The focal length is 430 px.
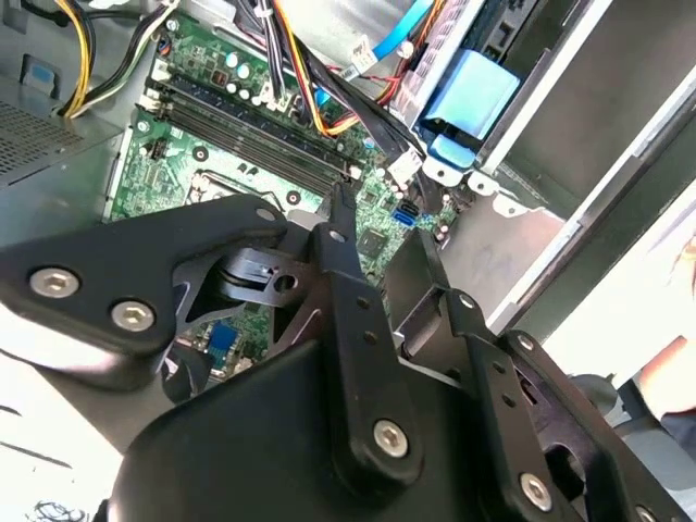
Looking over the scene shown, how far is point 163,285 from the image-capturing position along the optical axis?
0.074 metres

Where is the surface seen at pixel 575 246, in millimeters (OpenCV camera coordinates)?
(95, -5, 177)

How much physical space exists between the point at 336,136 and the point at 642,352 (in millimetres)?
370

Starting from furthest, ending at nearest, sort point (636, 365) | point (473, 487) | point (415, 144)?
point (636, 365)
point (415, 144)
point (473, 487)

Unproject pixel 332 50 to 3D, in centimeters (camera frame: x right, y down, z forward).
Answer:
(-1.0, -14.5, 29.8)

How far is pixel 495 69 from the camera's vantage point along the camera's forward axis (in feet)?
0.521

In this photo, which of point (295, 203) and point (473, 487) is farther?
point (295, 203)

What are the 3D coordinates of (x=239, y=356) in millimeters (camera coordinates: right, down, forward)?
(-98, 90, 396)

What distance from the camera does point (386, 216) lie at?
0.340 meters

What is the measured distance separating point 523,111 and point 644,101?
7.5 cm

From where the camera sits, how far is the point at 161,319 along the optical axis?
6.8 centimetres

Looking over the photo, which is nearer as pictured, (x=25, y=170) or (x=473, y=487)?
(x=473, y=487)

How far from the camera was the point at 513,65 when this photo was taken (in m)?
0.162

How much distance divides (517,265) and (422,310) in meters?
0.139

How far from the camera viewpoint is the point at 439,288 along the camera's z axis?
0.126 metres

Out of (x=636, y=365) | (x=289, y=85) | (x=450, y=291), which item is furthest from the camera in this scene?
(x=636, y=365)

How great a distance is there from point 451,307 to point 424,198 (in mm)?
160

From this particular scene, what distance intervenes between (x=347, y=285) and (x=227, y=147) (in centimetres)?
24.9

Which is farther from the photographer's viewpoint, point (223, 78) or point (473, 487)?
point (223, 78)

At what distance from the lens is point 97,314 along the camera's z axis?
0.063 meters

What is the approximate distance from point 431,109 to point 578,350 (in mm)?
347

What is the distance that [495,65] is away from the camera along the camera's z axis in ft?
0.520

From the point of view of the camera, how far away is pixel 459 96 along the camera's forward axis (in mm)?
165
